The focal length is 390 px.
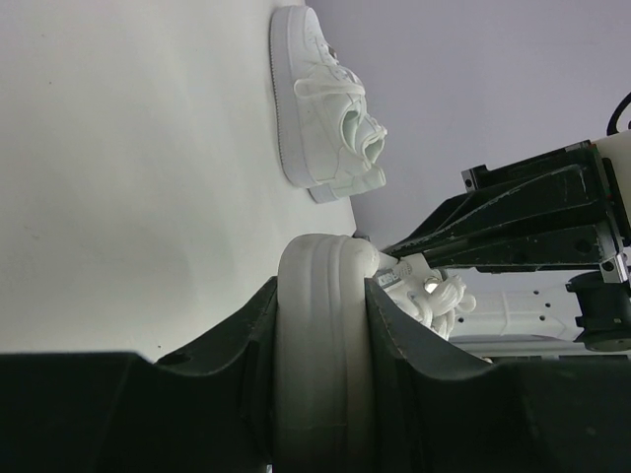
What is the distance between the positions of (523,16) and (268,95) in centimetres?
48.9

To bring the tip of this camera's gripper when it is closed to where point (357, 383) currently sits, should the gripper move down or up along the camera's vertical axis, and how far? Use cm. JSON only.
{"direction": "down", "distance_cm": 2.3}

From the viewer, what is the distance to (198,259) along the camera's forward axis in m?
0.345

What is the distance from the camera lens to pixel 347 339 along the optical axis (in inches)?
4.58

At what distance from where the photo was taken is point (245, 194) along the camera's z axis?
43.2 cm

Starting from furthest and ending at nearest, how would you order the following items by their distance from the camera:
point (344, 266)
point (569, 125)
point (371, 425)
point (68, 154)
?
point (569, 125), point (68, 154), point (344, 266), point (371, 425)

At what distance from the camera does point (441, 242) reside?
9.27 inches

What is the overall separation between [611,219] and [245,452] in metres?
0.214

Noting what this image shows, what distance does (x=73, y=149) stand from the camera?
0.247 meters

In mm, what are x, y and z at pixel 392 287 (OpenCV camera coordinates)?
(43, 30, 231)

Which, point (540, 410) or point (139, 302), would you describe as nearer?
point (540, 410)

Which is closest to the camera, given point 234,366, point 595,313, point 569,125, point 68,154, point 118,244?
point 234,366

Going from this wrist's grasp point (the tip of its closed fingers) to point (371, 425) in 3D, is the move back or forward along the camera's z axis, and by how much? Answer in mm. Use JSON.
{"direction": "back", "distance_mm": 42}

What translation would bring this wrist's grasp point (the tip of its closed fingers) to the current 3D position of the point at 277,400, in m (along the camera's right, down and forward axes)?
(-0.013, 0.028, -0.038)

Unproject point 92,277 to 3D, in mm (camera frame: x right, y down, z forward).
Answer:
(-148, 26, 247)

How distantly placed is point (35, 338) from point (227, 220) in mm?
206

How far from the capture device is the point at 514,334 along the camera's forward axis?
19.77 inches

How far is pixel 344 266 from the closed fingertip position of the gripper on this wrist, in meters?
0.021

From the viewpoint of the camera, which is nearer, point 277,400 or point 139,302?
point 277,400

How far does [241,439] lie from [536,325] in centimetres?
51.6

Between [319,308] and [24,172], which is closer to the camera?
[319,308]

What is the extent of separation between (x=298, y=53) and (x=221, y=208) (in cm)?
27.4

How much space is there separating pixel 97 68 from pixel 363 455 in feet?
0.977

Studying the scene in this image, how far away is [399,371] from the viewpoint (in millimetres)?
75

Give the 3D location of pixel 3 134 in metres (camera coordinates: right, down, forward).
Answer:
(-0.174, -0.056, 0.209)

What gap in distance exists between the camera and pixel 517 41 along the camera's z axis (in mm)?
680

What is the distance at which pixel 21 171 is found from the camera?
0.216 m
